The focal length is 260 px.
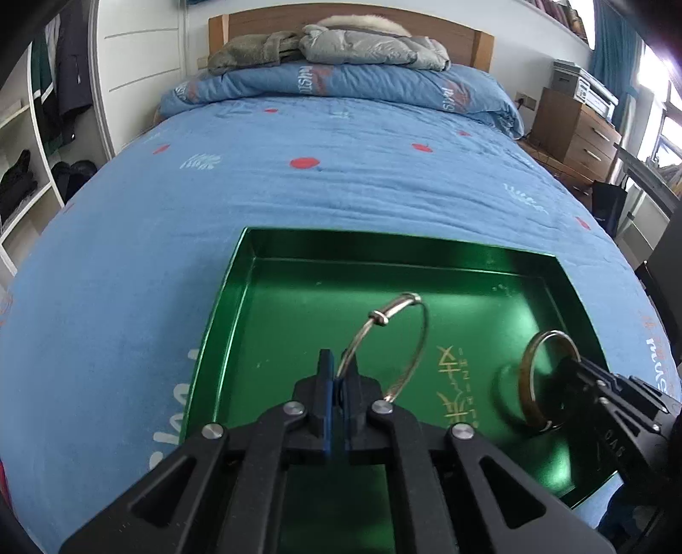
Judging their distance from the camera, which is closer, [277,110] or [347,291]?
[347,291]

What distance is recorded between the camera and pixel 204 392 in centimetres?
11.9

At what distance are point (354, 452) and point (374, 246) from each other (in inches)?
6.25

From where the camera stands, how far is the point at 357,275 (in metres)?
0.204

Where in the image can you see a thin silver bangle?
(420, 337)

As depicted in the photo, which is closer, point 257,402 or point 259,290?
point 257,402

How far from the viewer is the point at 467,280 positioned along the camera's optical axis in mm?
208

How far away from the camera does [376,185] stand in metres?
0.311

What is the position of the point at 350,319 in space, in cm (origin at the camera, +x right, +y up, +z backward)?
(0.9, -2.2, -17.9)

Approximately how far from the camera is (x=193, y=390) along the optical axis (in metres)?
0.108

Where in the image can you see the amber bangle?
(527, 375)

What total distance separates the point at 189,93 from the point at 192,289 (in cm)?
103.4

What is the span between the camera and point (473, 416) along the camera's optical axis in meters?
0.135

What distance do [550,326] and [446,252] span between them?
0.126 meters

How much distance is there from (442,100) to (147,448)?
1.159 m

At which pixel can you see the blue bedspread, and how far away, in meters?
(341,183), 0.306 meters

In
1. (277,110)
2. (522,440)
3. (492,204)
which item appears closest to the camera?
(522,440)

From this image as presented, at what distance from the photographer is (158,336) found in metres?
0.159

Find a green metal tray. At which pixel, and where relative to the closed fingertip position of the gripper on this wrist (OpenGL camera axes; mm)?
[251, 273], offset (-67, 46, -67)

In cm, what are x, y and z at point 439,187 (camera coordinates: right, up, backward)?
(14.3, 14.0, -32.9)

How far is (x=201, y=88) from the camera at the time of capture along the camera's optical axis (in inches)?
27.45
